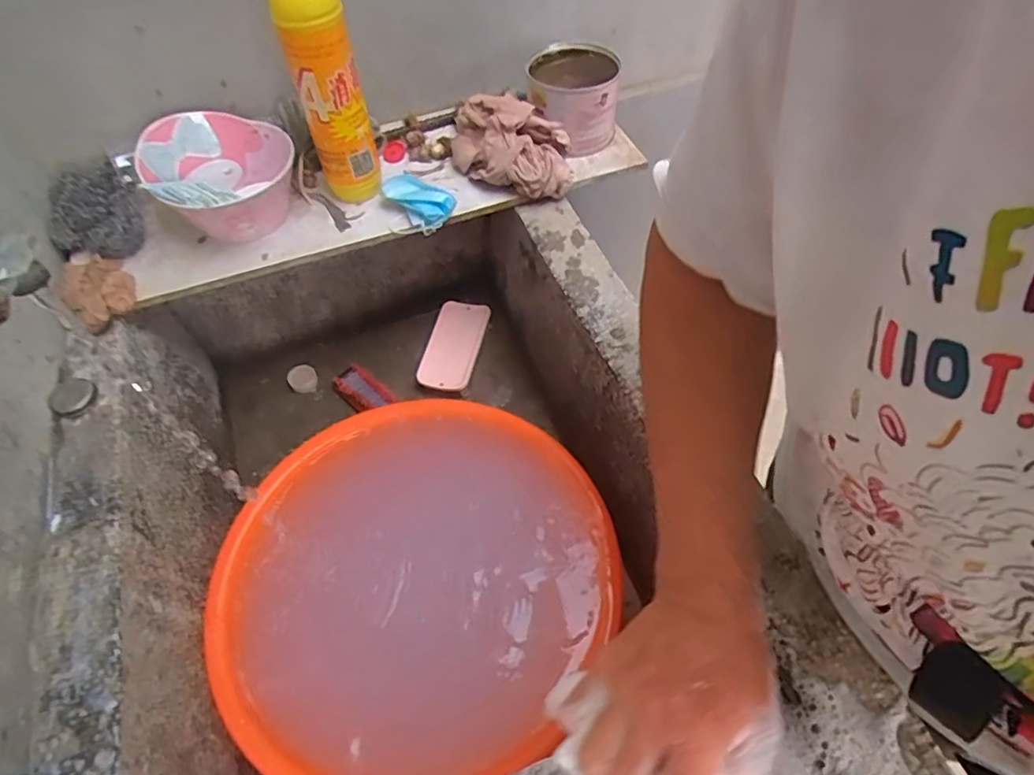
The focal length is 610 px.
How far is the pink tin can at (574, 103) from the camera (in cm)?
67.3
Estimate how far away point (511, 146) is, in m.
0.60
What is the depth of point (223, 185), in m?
0.56
